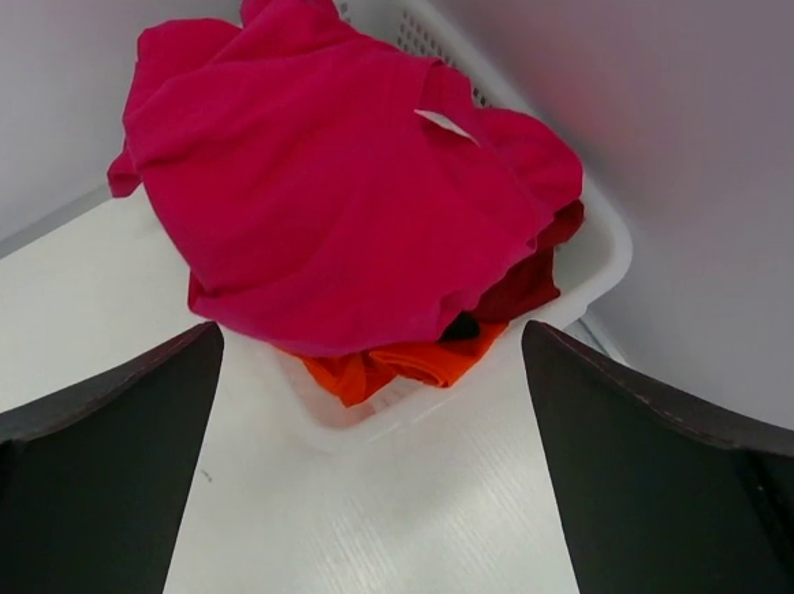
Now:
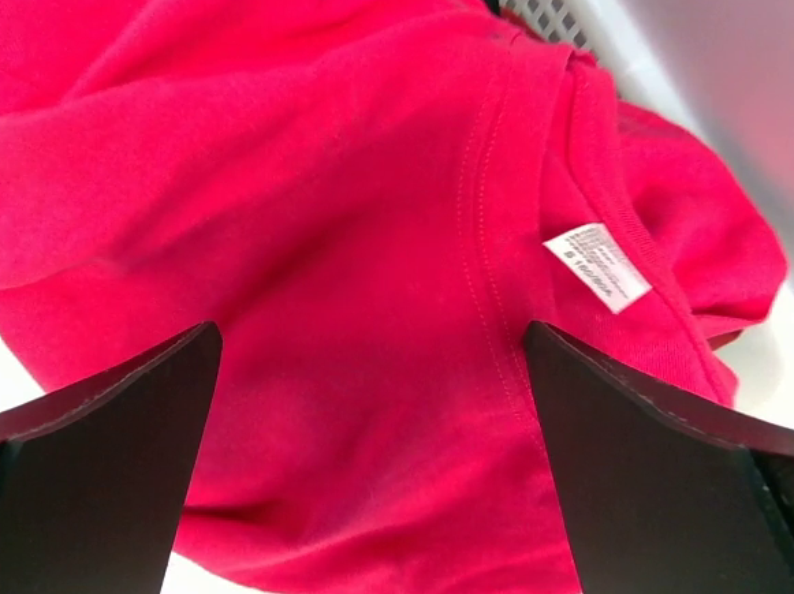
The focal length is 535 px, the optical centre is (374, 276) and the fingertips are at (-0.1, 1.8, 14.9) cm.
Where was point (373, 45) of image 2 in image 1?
[335, 48]
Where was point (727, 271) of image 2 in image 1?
[547, 173]
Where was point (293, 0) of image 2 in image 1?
[302, 39]
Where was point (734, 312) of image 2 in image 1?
[552, 187]
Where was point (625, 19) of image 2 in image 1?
[487, 67]
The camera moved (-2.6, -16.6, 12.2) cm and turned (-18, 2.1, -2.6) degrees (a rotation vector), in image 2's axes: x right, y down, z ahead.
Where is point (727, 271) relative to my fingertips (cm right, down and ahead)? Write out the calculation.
In image 1: (547, 173)
Lens distortion: small
Without the rotation = (547, 173) rotated by (18, -2.1, 2.6) degrees = (553, -8)
Parallax in y = -8 - 271 = -279 px
Pixels from centre = -8 - 276 = -284 px
Depth = (focal length * move down - pixels from centre * move ahead) / parallax = (535 * (-16.6) - (-284) * 12.2) / (-279) = (-8881 - (-3464.8)) / (-279) = -5416.2 / (-279) = 19.4 cm
Right of the camera ≈ 13.0 cm
Down from the camera ≈ -0.2 cm
Offset = (right, down, depth) - fingertips = (13.0, -0.2, 19.4) - (-0.1, 1.8, 14.9) = (13.1, -2.0, 4.5) cm
Is that point where the fingertips would close? no
